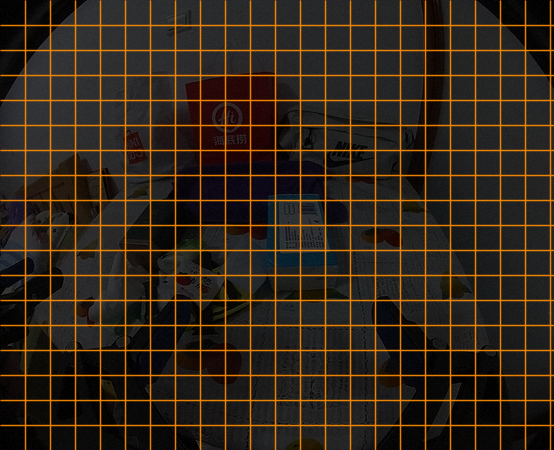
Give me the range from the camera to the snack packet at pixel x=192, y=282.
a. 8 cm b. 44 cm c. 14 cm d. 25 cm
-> d
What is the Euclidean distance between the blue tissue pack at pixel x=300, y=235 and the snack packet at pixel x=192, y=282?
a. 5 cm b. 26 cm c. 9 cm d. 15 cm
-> d
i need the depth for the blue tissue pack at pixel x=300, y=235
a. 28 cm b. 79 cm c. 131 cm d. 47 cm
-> a
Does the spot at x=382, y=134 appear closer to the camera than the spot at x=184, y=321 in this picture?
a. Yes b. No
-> b
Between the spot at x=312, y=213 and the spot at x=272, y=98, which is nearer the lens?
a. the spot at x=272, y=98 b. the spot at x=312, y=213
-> b
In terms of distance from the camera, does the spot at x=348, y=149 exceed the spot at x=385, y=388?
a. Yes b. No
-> a
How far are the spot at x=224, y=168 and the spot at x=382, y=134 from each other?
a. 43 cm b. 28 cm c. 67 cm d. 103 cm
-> a
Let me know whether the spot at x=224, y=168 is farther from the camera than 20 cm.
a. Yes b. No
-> a
